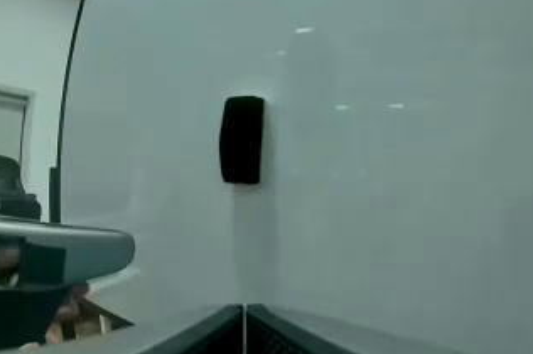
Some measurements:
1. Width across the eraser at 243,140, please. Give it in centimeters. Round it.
About 5 cm across.
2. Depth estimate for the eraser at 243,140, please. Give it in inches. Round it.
Its depth is about 12 in.
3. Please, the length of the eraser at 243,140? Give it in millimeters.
Best guess, 110 mm.
